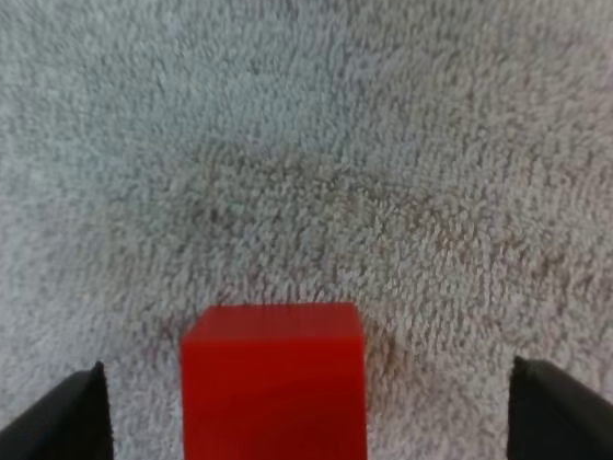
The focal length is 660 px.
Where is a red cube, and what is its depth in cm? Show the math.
Pixel: (274, 386)
Edge pixels: (182, 394), (363, 389)
Size in the image = √((363 − 182)² + (394 − 389)²) = 181 px
Real size ≈ 3.4 cm
Distance = focal length × real size / size in the image = 660 × 3.4 / 181 = 12.4 cm
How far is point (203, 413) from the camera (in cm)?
12.4
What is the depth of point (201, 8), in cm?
17.6
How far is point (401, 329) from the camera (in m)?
0.18
